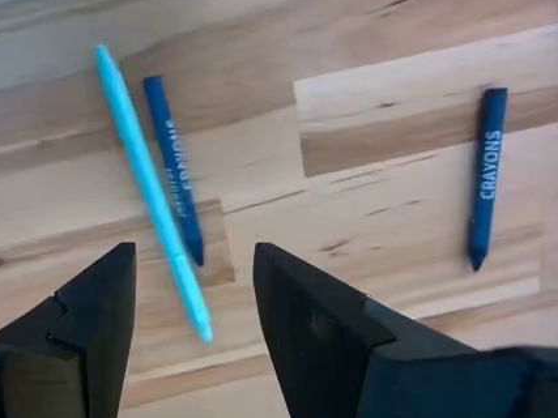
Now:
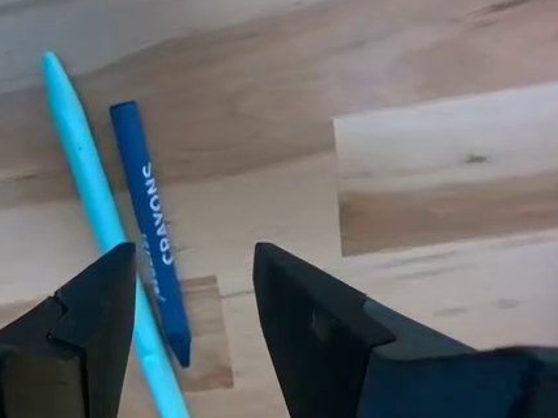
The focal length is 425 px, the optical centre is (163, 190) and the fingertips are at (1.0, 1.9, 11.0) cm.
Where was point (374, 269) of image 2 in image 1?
[326, 185]
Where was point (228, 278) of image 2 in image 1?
[228, 200]
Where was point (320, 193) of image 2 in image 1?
[288, 134]
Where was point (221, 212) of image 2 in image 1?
[222, 151]
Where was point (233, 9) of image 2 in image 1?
[227, 9]
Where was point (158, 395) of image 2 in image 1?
[184, 284]
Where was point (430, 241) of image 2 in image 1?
[362, 162]
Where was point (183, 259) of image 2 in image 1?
[196, 187]
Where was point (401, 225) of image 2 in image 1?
[342, 152]
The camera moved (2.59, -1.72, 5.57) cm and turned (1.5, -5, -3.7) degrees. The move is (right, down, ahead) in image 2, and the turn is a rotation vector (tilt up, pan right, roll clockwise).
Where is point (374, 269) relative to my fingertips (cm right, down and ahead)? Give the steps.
Match in image 1: (326, 185)
Lens distortion: small
Without the rotation = (326, 185) rotated by (-1.5, 5, 3.7) degrees = (370, 208)
Shift in y = 208 − 269 = -61 px
Pixels from centre = 208 − 190 = 18 px
Depth = (focal length × move down − pixels from centre × move ahead) / shift = (425 × (-1.72) − 18 × 5.57) / (-61) = (-731 − 100.26) / (-61) = -831.26 / (-61) = 13.6 cm
Right of the camera = (x − centre x) × depth / focal length = (374 − 163) × 13.6 / 425 = 6.8 cm
Down from the camera = (y − centre y) × depth / focal length = (269 − 190) × 13.6 / 425 = 2.5 cm
From the fingertips = (right, down, depth) − fingertips = (6.8, 2.5, 13.6) − (1.0, 1.9, 11.0) = (5.8, 0.6, 2.6) cm
If I closed now, would that point be between the fingertips? no
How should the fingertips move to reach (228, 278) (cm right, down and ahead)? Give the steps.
Match in image 1: (228, 200)
Lens distortion: small
Without the rotation = (228, 200) rotated by (-1.5, 5, 3.7) degrees = (265, 217)
Shift in y = 217 − 278 = -61 px
Pixels from centre = 217 − 190 = 27 px
Depth = (focal length × move down − pixels from centre × move ahead) / shift = (425 × (-1.72) − 27 × 5.57) / (-61) = (-731 − 150.39) / (-61) = -881.39 / (-61) = 14.4 cm
Right of the camera = (x − centre x) × depth / focal length = (228 − 163) × 14.4 / 425 = 2.2 cm
Down from the camera = (y − centre y) × depth / focal length = (278 − 190) × 14.4 / 425 = 3.0 cm
From the fingertips = (right, down, depth) − fingertips = (2.2, 3.0, 14.4) − (1.0, 1.9, 11.0) = (1.2, 1.1, 3.4) cm
If I closed now, would that point be between the fingertips? no
